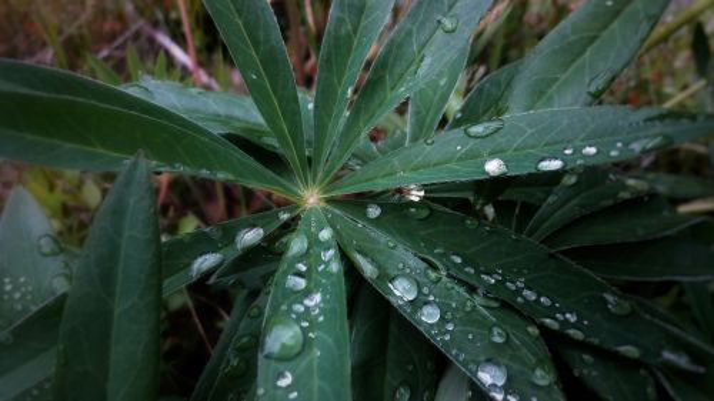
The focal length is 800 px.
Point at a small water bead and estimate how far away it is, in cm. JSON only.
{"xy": [283, 338], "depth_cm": 13.5}
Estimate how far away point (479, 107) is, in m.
0.18
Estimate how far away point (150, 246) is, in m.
0.13
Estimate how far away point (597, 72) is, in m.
0.17
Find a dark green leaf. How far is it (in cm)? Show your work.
Location: (307, 320)
Endpoints: (302, 397), (314, 209)
Size in pixels = √((314 - 302)² + (397 - 209)²) = 188 px
Actual size ≈ 3.3 cm
Depth = focal length · actual size / size in pixels = 800 · 3.3 / 188 = 14.0 cm
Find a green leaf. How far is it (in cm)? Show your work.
Location: (114, 300)
Endpoints: (100, 397), (137, 157)
Size in pixels = √((137 - 100)² + (397 - 157)²) = 243 px
Actual size ≈ 4.0 cm
Depth = focal length · actual size / size in pixels = 800 · 4.0 / 243 = 13.2 cm
